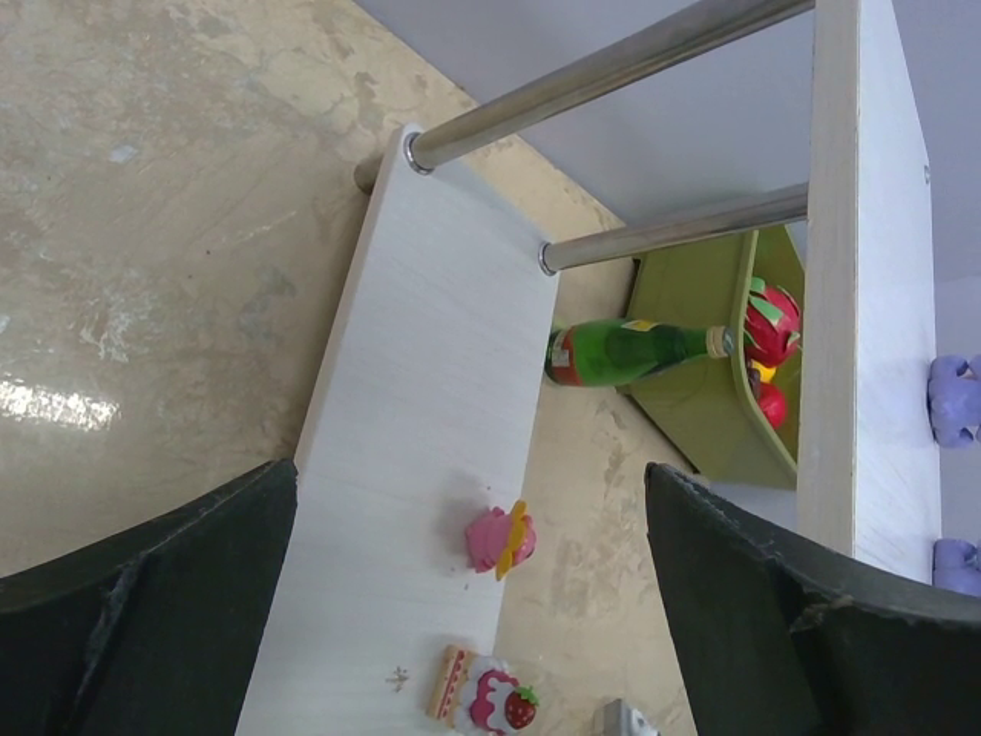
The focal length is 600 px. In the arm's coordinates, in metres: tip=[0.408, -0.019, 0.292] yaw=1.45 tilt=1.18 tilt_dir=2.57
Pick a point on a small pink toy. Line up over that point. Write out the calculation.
Small pink toy: pixel (501, 537)
Going straight down, the gripper lands at: (117, 462)
Error right in the picture ≈ 0.214 m
Error up in the picture ≈ -0.051 m
Picture right, in the arm's axes = (cos(yaw), sin(yaw)) = (cos(1.45), sin(1.45)) = (0.121, 0.993)
Picture up, in the arm's axes = (-sin(yaw), cos(yaw)) = (-0.993, 0.121)
Move = error right · picture right + error up · picture up = 0.214 · (0.121, 0.993) + (-0.051) · (-0.993, 0.121) = (0.077, 0.206) m
Goal = tip + move = (0.408, -0.019) + (0.077, 0.206) = (0.485, 0.187) m
Length of the move = √(0.077² + 0.206²) = 0.220 m
Lined up before the move (within 0.02 m)? 0.220 ≥ 0.02, so no
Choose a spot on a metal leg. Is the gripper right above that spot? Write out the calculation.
Metal leg: pixel (676, 31)
Going straight down, the gripper lands at: (117, 462)
Error right in the picture ≈ 0.149 m
Error up in the picture ≈ 0.213 m
Picture right, in the arm's axes = (cos(yaw), sin(yaw)) = (cos(1.45), sin(1.45)) = (0.121, 0.993)
Picture up, in the arm's axes = (-sin(yaw), cos(yaw)) = (-0.993, 0.121)
Move = error right · picture right + error up · picture up = 0.149 · (0.121, 0.993) + 0.213 · (-0.993, 0.121) = (-0.193, 0.174) m
Goal = tip + move = (0.408, -0.019) + (-0.193, 0.174) = (0.215, 0.155) m
Length of the move = √((-0.193)² + 0.174²) = 0.260 m
Lined up (within 0.02 m)? 0.260 ≥ 0.02, so no
